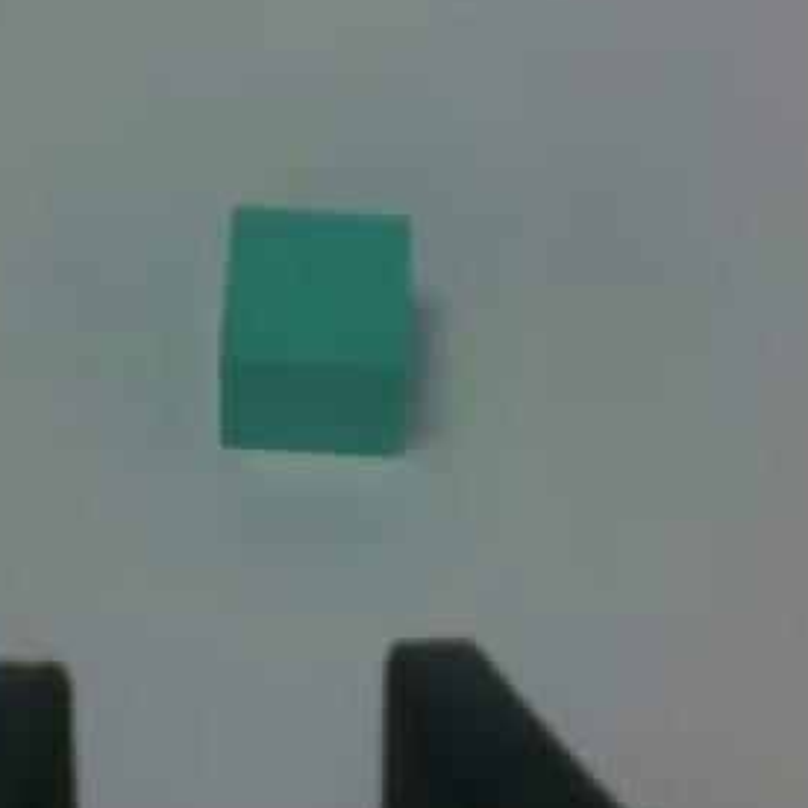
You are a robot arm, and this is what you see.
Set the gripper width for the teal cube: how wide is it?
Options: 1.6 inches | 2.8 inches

1.6 inches

